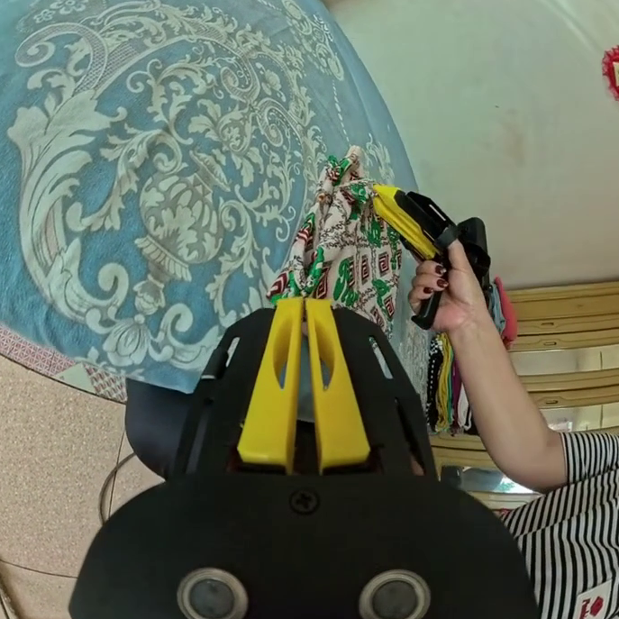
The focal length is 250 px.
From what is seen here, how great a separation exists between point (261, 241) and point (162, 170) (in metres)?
0.140

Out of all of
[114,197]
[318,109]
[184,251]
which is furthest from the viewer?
[318,109]

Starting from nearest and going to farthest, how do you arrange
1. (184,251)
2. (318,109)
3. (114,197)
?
(114,197), (184,251), (318,109)

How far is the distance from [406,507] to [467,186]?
5.676 ft

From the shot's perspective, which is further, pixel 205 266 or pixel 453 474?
pixel 453 474

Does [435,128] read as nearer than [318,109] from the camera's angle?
No

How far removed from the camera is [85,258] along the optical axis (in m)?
0.136

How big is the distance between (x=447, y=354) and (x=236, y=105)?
4.356 feet

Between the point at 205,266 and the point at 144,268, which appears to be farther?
the point at 205,266

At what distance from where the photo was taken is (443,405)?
42.94 inches

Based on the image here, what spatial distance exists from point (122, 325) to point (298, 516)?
190 mm

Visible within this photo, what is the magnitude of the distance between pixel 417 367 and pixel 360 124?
912 millimetres

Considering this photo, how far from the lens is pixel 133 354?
18.0cm

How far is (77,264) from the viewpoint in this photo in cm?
13.1

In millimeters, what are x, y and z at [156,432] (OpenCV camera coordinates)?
(-216, 174, 294)

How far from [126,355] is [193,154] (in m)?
0.205

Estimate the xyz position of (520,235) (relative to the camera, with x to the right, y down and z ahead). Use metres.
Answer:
(1.558, -0.543, 1.442)

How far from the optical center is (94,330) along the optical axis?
5.92 inches

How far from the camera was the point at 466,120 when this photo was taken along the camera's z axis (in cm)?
90.3

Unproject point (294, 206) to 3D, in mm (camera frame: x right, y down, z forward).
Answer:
(-22, -151, 354)

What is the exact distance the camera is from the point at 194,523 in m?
0.040

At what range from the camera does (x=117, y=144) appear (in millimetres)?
149

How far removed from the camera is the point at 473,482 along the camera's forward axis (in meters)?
1.599
